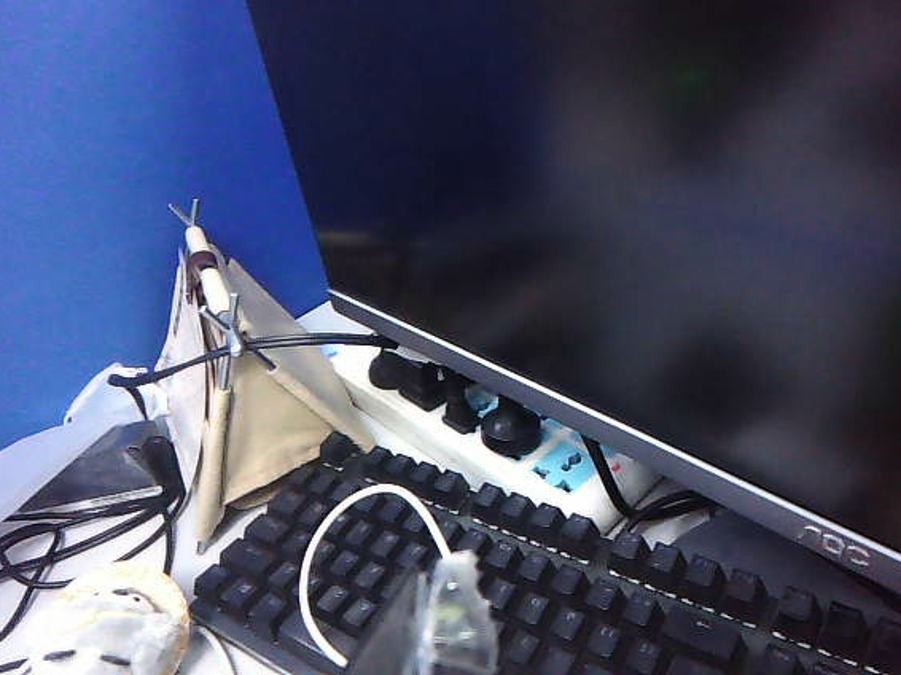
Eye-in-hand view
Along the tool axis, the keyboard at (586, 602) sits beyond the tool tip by 156mm.
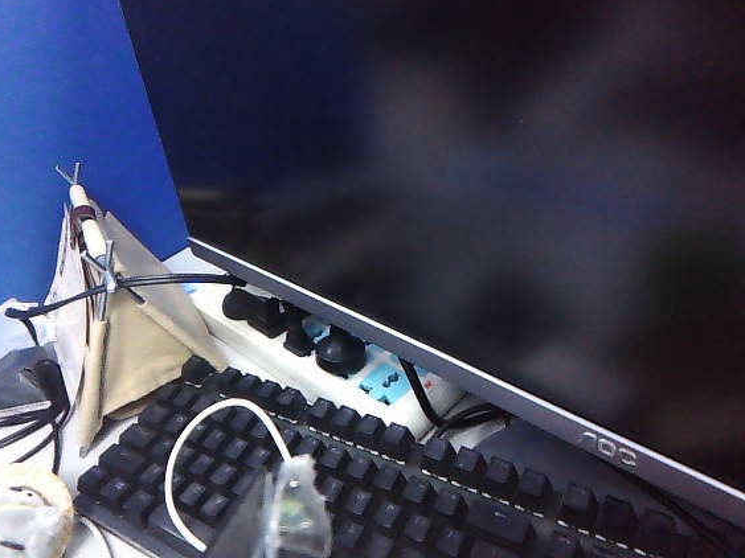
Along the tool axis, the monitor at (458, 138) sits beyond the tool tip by 153mm.
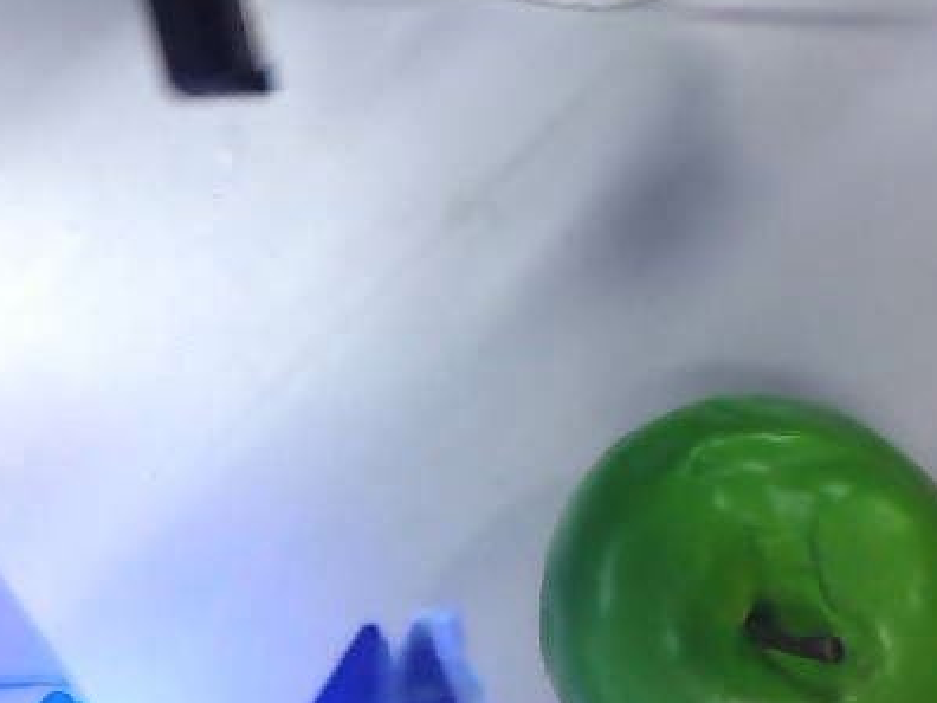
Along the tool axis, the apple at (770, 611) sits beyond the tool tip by 57mm.
